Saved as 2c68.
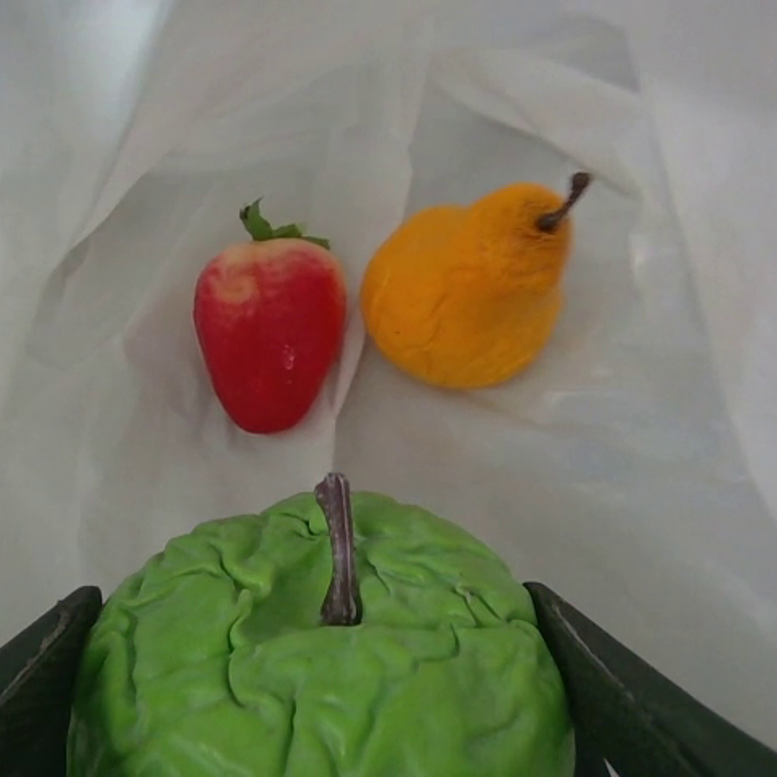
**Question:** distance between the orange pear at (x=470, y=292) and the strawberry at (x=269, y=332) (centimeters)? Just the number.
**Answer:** 6.9

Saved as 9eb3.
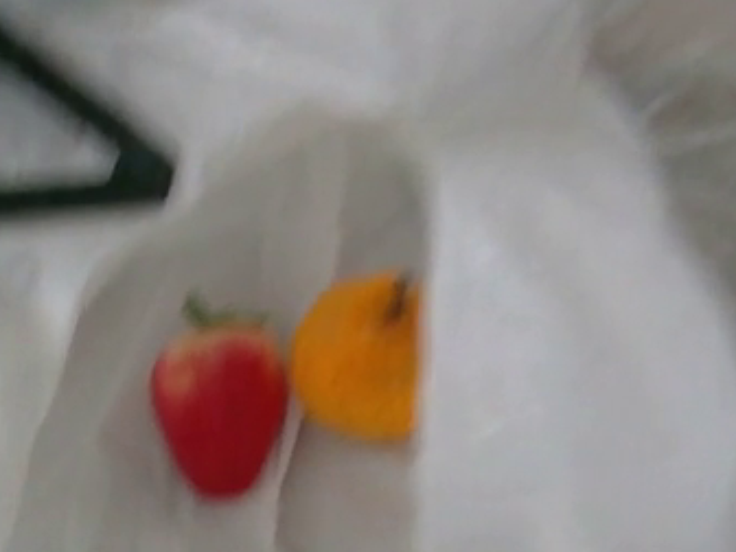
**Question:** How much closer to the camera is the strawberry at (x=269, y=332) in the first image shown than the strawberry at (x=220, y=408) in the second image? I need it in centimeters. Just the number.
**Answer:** 12.3

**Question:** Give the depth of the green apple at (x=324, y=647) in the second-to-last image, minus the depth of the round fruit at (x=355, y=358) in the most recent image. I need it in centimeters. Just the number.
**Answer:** -24.0

